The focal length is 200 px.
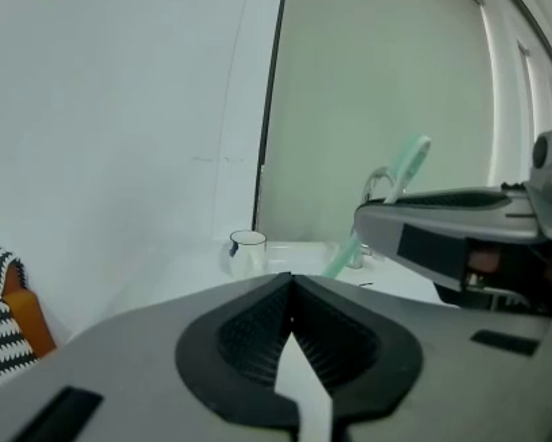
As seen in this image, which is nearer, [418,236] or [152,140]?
[418,236]

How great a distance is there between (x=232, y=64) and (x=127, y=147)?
328mm

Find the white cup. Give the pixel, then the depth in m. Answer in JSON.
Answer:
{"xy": [248, 251], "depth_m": 0.407}

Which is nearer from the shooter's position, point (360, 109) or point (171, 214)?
point (171, 214)

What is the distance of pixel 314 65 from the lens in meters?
0.56

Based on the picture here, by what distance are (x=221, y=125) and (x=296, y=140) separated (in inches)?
11.15

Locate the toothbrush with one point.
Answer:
[403,173]

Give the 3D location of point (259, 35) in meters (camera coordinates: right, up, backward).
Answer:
(-0.051, 0.458, -0.376)

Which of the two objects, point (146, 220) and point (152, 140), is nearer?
point (152, 140)

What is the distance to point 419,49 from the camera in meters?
0.60

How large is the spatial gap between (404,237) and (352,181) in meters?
0.66

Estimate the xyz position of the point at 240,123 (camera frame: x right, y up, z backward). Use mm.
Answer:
(-87, 225, -435)

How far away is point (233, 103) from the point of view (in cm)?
41.9

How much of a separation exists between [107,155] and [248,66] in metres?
0.42

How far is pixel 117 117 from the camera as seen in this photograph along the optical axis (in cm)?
38.8

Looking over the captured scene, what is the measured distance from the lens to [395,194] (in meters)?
0.12

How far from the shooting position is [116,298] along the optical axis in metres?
0.30

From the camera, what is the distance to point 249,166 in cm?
46.6

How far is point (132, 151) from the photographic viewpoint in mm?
417
